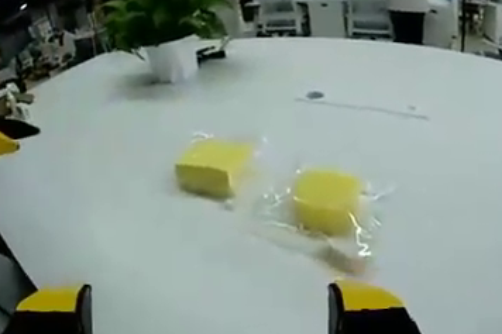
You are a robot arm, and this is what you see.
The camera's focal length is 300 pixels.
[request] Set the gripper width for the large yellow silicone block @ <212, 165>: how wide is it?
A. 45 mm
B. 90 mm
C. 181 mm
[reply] B
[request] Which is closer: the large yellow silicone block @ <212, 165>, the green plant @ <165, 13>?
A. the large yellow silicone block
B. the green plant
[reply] A
